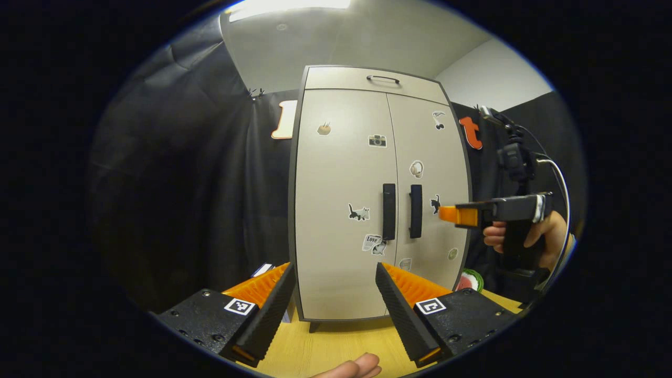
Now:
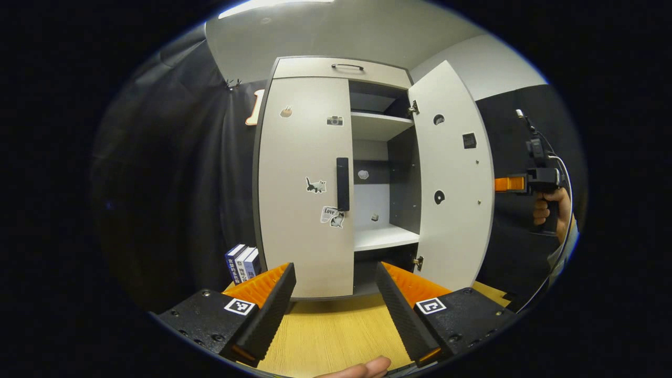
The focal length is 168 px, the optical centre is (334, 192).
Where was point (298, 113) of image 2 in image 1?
[337, 130]
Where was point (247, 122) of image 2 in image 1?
[273, 135]
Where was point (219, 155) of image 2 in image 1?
[243, 168]
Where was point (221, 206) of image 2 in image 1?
[245, 221]
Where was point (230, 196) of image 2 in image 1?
[254, 212]
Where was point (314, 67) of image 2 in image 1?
[348, 79]
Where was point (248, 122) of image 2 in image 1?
[274, 135]
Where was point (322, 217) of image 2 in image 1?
[364, 245]
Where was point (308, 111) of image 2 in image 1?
[348, 128]
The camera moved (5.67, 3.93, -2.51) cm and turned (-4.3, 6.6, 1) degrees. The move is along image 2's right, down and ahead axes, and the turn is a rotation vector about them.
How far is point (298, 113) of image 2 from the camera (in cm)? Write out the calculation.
Same point in image 1: (337, 130)
Lens distortion: too large to triangulate
Estimated depth ≈ 39.1 cm
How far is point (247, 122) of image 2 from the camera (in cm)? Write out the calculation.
Same point in image 1: (273, 135)
Lens distortion: too large to triangulate
Estimated depth ≈ 74.0 cm
